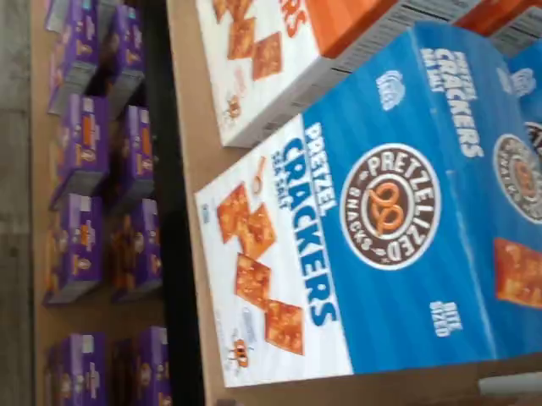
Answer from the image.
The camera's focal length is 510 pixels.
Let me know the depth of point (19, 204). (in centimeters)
101.2 cm
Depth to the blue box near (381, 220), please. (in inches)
9.2 in
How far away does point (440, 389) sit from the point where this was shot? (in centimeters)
46.0 cm
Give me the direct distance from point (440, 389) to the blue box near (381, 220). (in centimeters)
29.1 cm
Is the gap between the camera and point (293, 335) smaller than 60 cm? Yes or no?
Yes
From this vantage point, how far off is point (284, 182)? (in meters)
0.291 m
